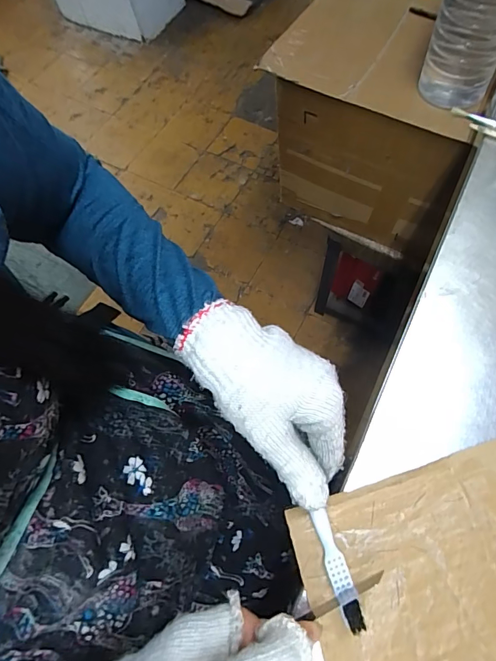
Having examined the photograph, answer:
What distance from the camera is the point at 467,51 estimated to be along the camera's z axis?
462 mm

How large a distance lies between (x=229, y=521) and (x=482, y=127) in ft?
1.520

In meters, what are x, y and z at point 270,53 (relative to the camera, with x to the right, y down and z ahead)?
(0.036, -0.424, 0.587)

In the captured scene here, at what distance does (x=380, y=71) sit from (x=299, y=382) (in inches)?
22.23

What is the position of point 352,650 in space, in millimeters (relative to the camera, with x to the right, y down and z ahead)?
(63, 187, 240)

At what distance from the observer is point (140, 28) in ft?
5.643

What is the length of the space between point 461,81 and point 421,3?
238 mm

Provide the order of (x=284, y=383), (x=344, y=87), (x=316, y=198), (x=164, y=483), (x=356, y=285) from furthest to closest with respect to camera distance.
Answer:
(x=356, y=285)
(x=316, y=198)
(x=344, y=87)
(x=164, y=483)
(x=284, y=383)

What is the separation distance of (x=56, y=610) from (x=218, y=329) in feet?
0.636

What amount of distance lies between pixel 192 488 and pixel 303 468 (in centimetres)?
12.2

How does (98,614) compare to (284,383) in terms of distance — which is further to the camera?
(98,614)

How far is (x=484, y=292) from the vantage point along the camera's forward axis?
326 millimetres

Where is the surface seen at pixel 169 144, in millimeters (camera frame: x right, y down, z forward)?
(-291, -709, 1518)

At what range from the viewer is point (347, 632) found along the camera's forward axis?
244mm

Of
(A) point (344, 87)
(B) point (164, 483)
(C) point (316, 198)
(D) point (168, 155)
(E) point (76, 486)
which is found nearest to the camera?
(E) point (76, 486)

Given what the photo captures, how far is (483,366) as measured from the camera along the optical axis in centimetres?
29.9

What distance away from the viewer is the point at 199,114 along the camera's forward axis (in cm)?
157.3

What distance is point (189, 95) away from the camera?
1565 millimetres

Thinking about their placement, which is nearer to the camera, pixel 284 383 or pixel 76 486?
pixel 284 383

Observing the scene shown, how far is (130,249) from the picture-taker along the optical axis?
0.292m

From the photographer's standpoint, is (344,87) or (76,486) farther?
(344,87)

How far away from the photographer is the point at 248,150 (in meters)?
1.502

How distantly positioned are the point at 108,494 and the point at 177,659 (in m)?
0.117
